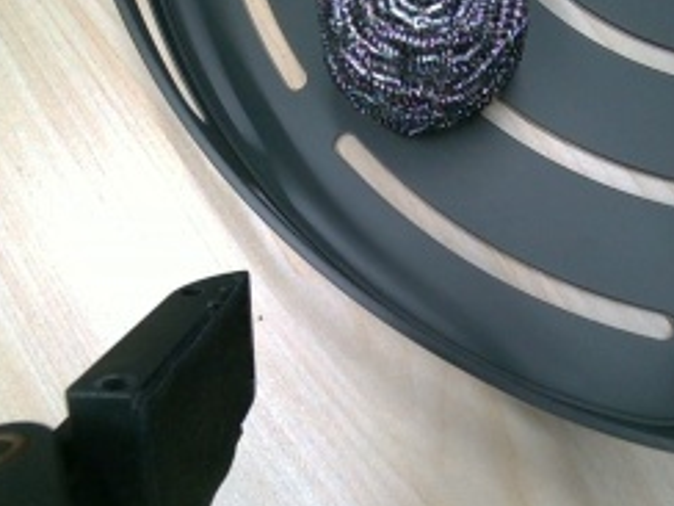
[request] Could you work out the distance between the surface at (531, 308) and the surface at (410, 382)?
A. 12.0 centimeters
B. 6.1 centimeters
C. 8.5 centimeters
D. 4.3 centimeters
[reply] D
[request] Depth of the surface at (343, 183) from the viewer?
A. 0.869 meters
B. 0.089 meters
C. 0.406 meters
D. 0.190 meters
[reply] D
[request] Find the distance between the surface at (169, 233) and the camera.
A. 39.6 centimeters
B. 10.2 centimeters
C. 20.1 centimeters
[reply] C
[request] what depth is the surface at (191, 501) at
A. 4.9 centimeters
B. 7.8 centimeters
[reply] B
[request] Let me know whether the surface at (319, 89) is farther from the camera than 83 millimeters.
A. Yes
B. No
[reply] A
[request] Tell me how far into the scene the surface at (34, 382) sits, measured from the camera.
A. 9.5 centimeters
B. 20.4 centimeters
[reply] B
